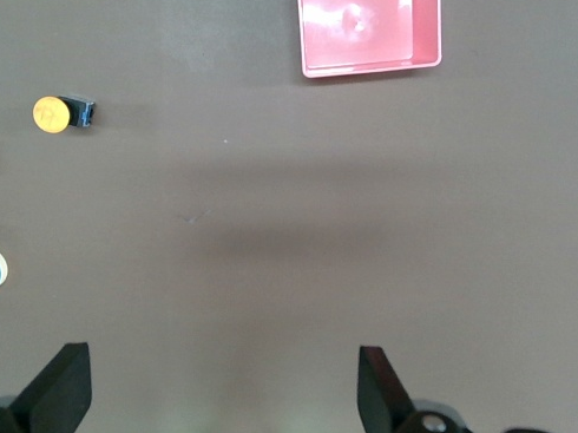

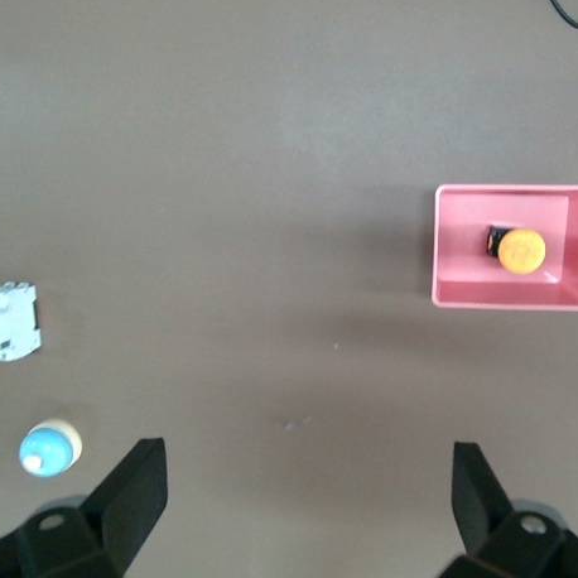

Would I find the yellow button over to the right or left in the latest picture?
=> right
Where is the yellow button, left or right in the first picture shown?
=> left
